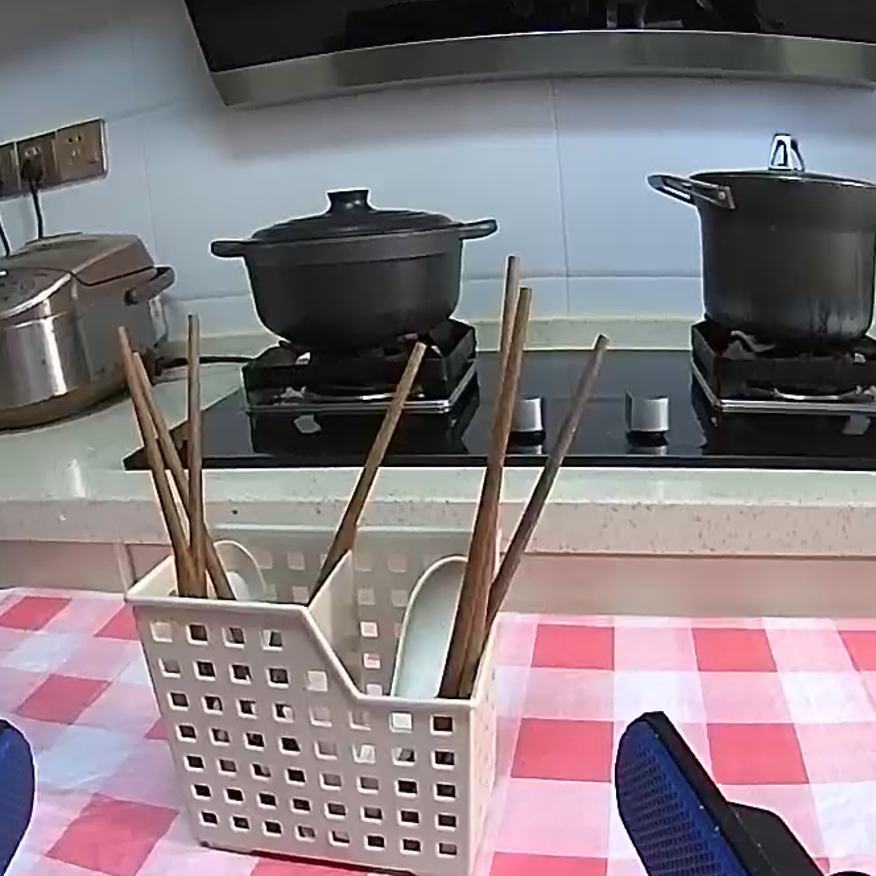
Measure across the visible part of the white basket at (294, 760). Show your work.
Actual size ≈ 15.5 cm
Opposite edges: (310, 538), (314, 857)
Size in pixels = √((314 - 310)² + (857 - 538)²) = 319 px
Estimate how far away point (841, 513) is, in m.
0.474
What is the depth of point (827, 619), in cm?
51.4
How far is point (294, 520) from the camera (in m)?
0.597
